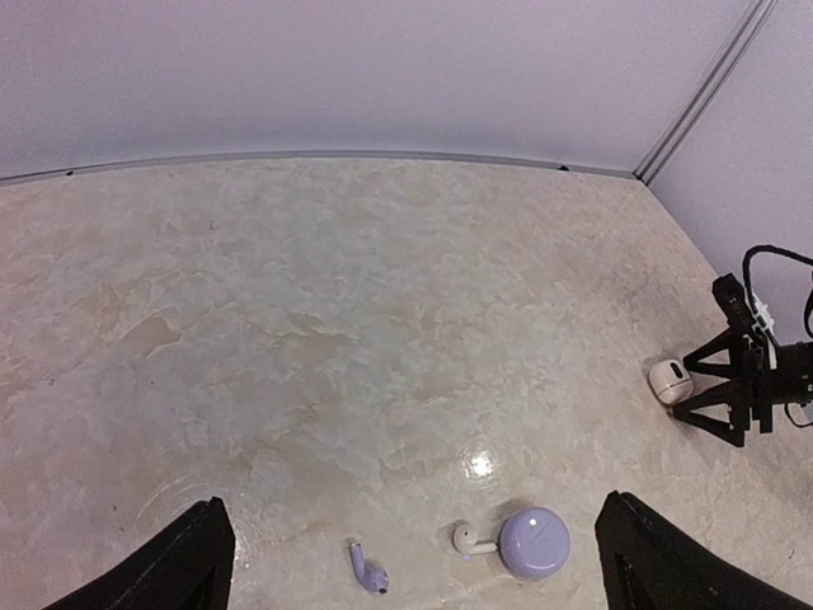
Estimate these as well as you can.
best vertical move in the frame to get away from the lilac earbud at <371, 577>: up
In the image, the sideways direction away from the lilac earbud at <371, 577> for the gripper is right.
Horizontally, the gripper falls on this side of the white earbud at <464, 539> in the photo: left
